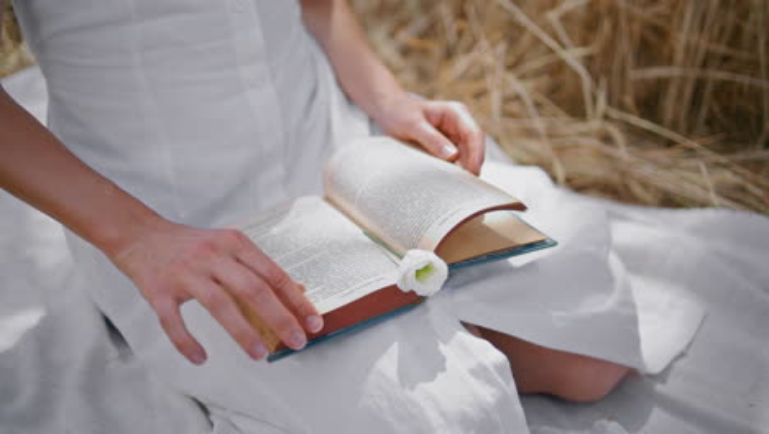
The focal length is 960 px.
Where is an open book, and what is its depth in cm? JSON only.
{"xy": [382, 232], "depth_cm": 83.8}
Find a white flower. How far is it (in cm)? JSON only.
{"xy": [421, 273], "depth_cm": 77.6}
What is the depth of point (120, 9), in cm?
82.7
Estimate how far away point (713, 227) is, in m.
1.137
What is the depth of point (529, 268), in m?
0.868
